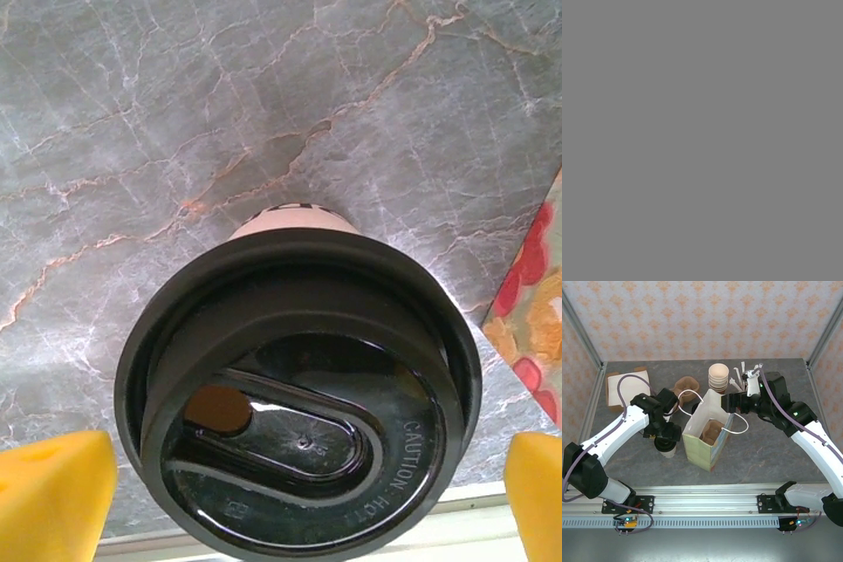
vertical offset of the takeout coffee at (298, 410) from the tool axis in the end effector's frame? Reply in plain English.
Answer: It's 0.2 inches up.
